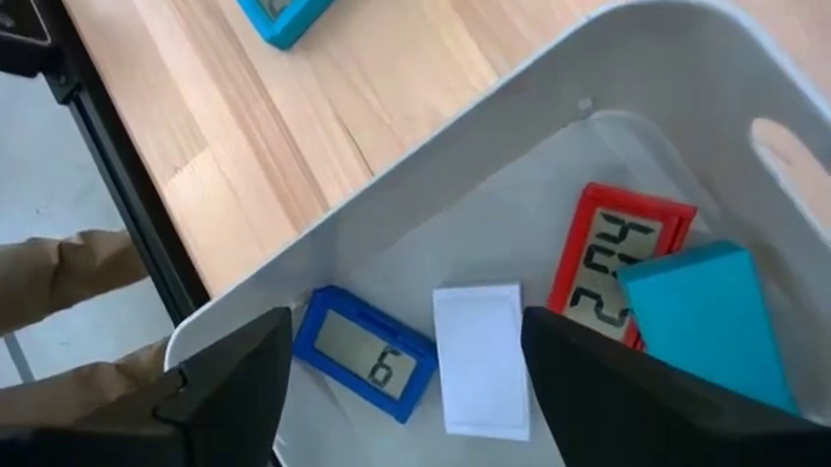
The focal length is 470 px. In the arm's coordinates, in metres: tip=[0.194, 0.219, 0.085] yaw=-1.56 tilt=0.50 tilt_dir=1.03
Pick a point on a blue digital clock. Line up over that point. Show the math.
Blue digital clock: pixel (354, 343)
Where the gripper would land: (493, 269)
Error right in the image: about -0.059 m
Error up in the image: about -0.035 m
Image right, in the arm's axes = (cos(yaw), sin(yaw)) = (cos(-1.56), sin(-1.56)) = (0.011, -1.000)
Image up, in the arm's axes = (-sin(yaw), cos(yaw)) = (1.000, 0.011)
Move = error right * image right + error up * image up = -0.059 * (0.011, -1.000) + (-0.035) * (1.000, 0.011) = (-0.036, 0.059) m
Goal = tip + move = (0.194, 0.219) + (-0.036, 0.059) = (0.158, 0.278) m
Distance to move = sqrt((-0.036)^2 + 0.059^2) = 0.069 m
Lined up already (within 0.02 m)? 0.069 >= 0.02, so no
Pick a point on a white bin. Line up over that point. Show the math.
White bin: pixel (628, 109)
Where the gripper would land: (493, 269)
Error right in the image: about 0.047 m
Error up in the image: about 0.063 m
Image right, in the arm's axes = (cos(yaw), sin(yaw)) = (cos(-1.56), sin(-1.56)) = (0.011, -1.000)
Image up, in the arm's axes = (-sin(yaw), cos(yaw)) = (1.000, 0.011)
Move = error right * image right + error up * image up = 0.047 * (0.011, -1.000) + 0.063 * (1.000, 0.011) = (0.064, -0.046) m
Goal = tip + move = (0.194, 0.219) + (0.064, -0.046) = (0.258, 0.173) m
Distance to move = sqrt(0.064^2 + (-0.046)^2) = 0.079 m
Lined up already (within 0.02 m)? 0.079 >= 0.02, so no
